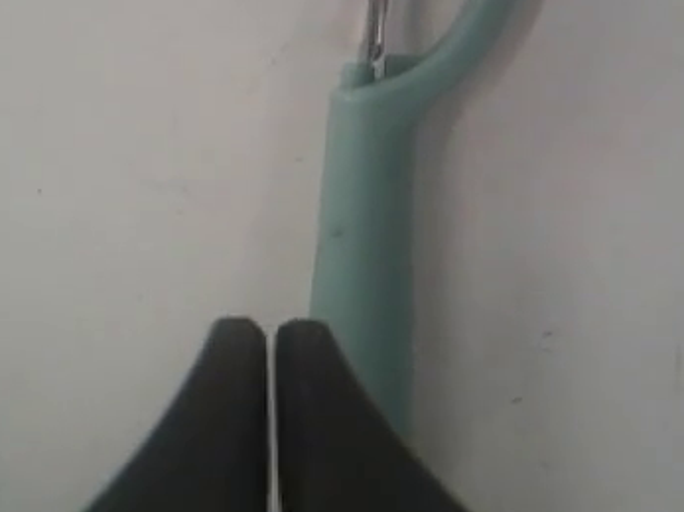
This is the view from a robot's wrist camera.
[INFO] point x=101, y=276 depth value: 8.4 in.
[INFO] point x=101, y=272–point x=6, y=453 distance: 2.0 in.
[INFO] point x=416, y=105 camera distance: 7.5 in.
